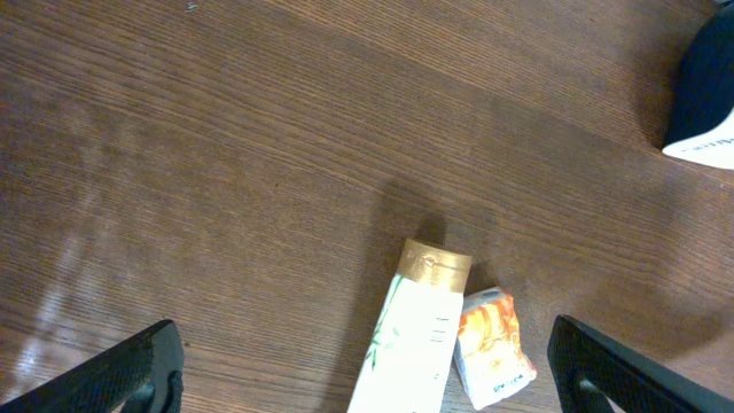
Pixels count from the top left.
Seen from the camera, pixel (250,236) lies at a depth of 26.5 centimetres.
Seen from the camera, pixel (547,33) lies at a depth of 29.8 centimetres.
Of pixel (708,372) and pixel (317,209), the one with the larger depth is pixel (708,372).
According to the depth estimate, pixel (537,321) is 30.6 centimetres from the camera.
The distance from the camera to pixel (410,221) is 28.5 centimetres.
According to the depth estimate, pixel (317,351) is 27.6 centimetres from the camera.
